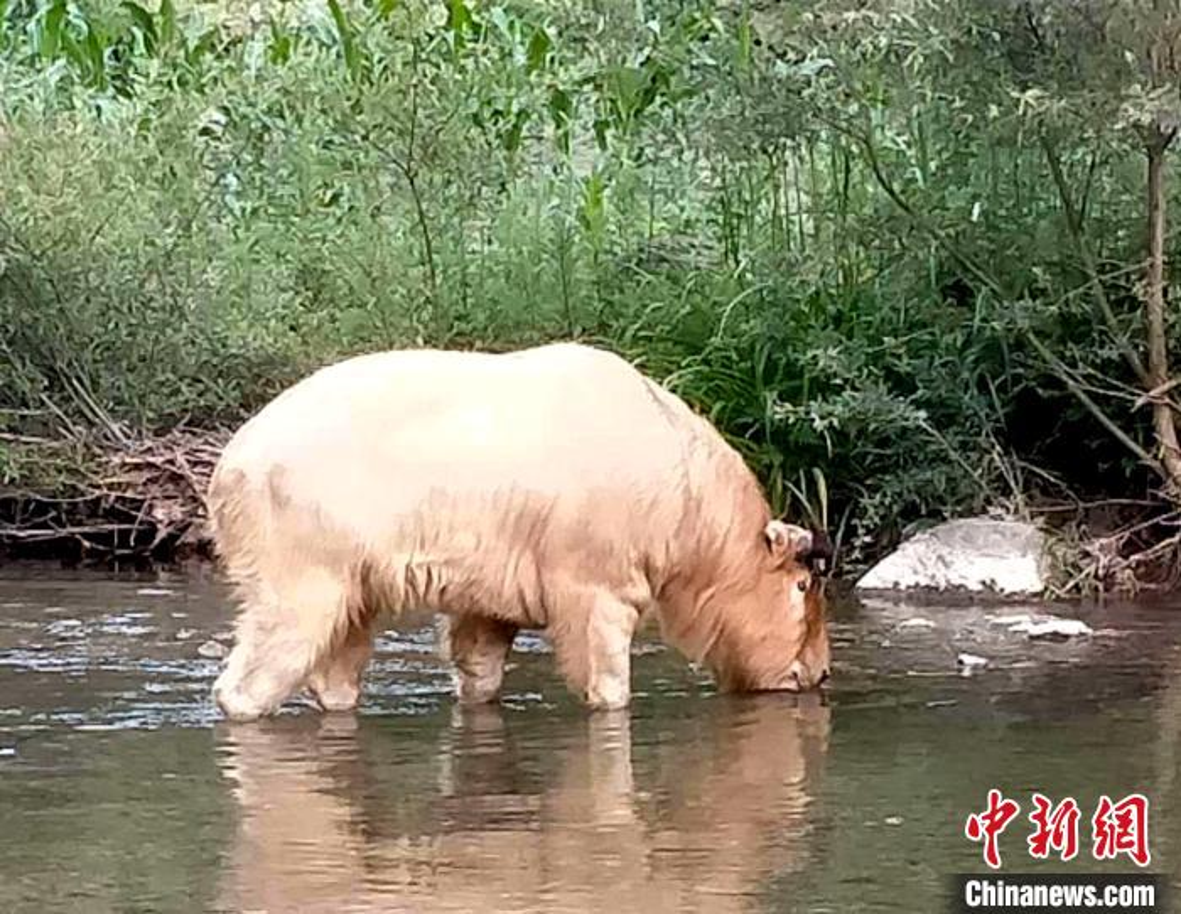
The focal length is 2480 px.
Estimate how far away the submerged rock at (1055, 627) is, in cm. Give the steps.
Edge pixels: (1007, 630), (1092, 628)
Actual size ~ 34.8 cm
Size in the image = sqrt((1092 - 1007)**2 + (630 - 628)**2) = 85 px
Distance from the camera = focal length * actual size / size in the image = 2480 * 34.8 / 85 = 1015.3 cm
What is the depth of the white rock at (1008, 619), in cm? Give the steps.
Edge pixels: (984, 619), (1032, 618)
Actual size ~ 20.5 cm
Size in the image = sqrt((1032 - 984)**2 + (619 - 618)**2) = 48 px
Distance from the camera = focal length * actual size / size in the image = 2480 * 20.5 / 48 = 1059.2 cm
